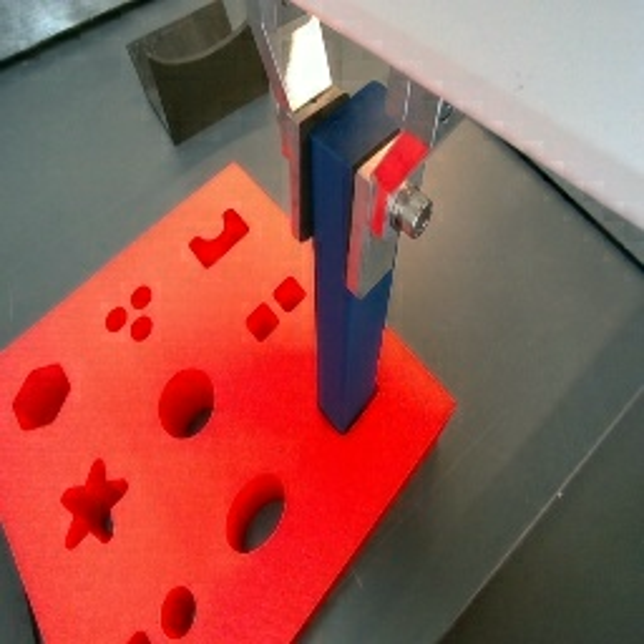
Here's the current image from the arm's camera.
[request] Which is the more distant of point 242,109 and point 519,386?
[reply] Point 242,109
[request] Which is the more distant of point 59,122 and point 491,569?
[reply] Point 59,122
[request] Which is the more distant of point 310,378 and point 350,177?
[reply] Point 310,378
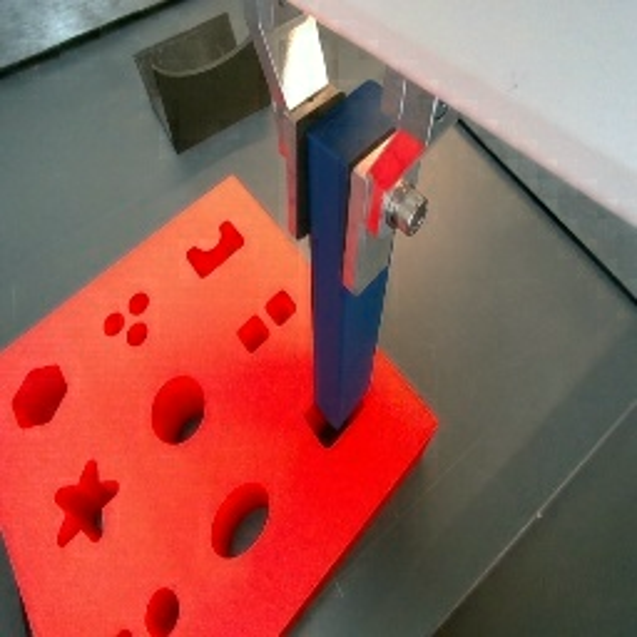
[request] Which is the more distant of point 55,262 and point 155,543?
[reply] Point 55,262
[request] Which is the more distant of point 235,130 and point 367,138?
[reply] Point 235,130
[request] Which is the more distant of point 314,110 and point 543,172?
[reply] Point 543,172
